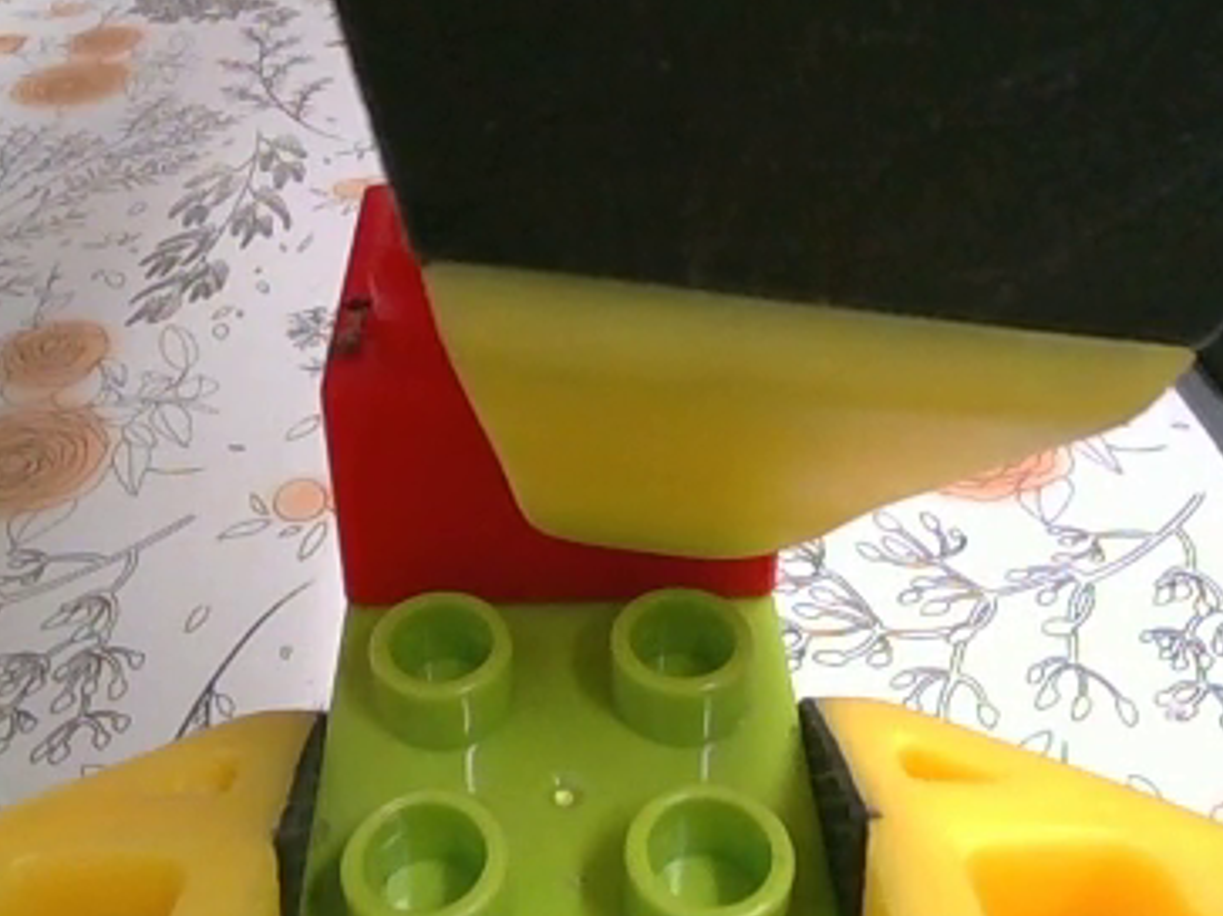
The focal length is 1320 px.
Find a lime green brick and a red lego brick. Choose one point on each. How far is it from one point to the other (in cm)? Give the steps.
Lime green brick: at (503, 749), depth ~ 8.4 cm
Red lego brick: at (429, 510), depth ~ 9.0 cm
Gap across the image ~ 1.5 cm
Depth gap = 9.0 - 8.4 = 0.6 cm
Total distance = sqrt(gap across the image**2 + depth gap**2) = sqrt(1.5**2 + 0.6**2) = 1.6 cm
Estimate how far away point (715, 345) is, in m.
0.059
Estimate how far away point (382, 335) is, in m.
0.089
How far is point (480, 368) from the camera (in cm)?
6.1
